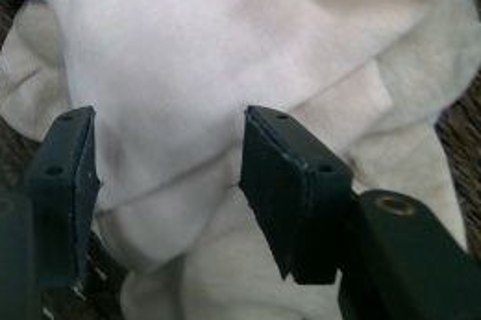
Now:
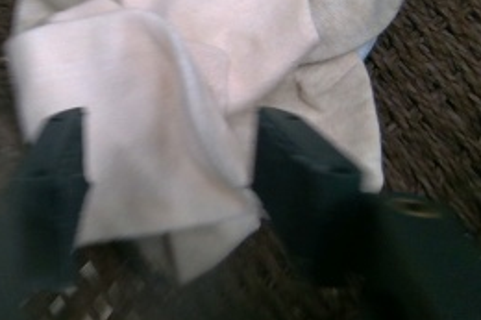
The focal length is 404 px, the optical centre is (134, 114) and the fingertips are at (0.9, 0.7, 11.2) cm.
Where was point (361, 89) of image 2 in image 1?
[435, 168]
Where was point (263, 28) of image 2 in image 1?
[321, 95]
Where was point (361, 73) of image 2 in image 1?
[434, 146]
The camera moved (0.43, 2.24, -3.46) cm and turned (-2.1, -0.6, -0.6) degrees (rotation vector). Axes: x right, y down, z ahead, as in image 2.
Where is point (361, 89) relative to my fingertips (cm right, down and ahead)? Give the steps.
Match in image 1: (435, 168)
Lens distortion: small
With the camera's turn undone = (435, 168) rotated by (2.1, 0.6, 0.6) degrees = (440, 157)
Shift in x = 440 − 361 = 79 px
Pixels from centre = 440 − 134 = 306 px
Depth = (focal length × move right − pixels from centre × move ahead) / shift = (404 × 0.43 − 306 × (-3.46)) / 79 = (173.72 − (-1058.76)) / 79 = 1232.48 / 79 = 15.6 cm
Right of the camera = (x − centre x) × depth / focal length = (361 − 134) × 15.6 / 404 = 8.8 cm
Down from the camera = (y − centre y) × depth / focal length = (89 − 114) × 15.6 / 404 = -1.0 cm
From the fingertips = (right, down, depth) − fingertips = (8.8, -1.0, 15.6) − (0.9, 0.7, 11.2) = (7.9, -1.7, 4.4) cm
Is that point where the fingertips would close? no
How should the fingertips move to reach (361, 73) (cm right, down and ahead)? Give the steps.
Match in image 1: (434, 146)
Lens distortion: small
With the camera's turn undone = (434, 146) rotated by (2.1, 0.6, 0.6) degrees = (440, 135)
Shift in x = 440 − 361 = 79 px
Pixels from centre = 440 − 134 = 306 px
Depth = (focal length × move right − pixels from centre × move ahead) / shift = (404 × 0.43 − 306 × (-3.46)) / 79 = (173.72 − (-1058.76)) / 79 = 1232.48 / 79 = 15.6 cm
Right of the camera = (x − centre x) × depth / focal length = (361 − 134) × 15.6 / 404 = 8.8 cm
Down from the camera = (y − centre y) × depth / focal length = (73 − 114) × 15.6 / 404 = -1.6 cm
From the fingertips = (right, down, depth) − fingertips = (8.8, -1.6, 15.6) − (0.9, 0.7, 11.2) = (7.9, -2.3, 4.4) cm
Is that point where the fingertips would close? no
